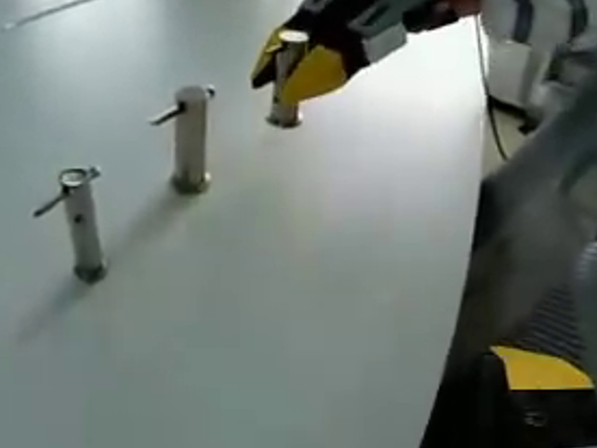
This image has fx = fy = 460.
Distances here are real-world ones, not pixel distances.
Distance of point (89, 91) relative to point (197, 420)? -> About 308 mm.
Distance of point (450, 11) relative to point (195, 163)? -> About 226 mm.
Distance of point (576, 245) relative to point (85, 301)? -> About 299 mm.
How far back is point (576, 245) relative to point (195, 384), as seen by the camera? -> About 77 mm.
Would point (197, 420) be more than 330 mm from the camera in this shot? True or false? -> False.
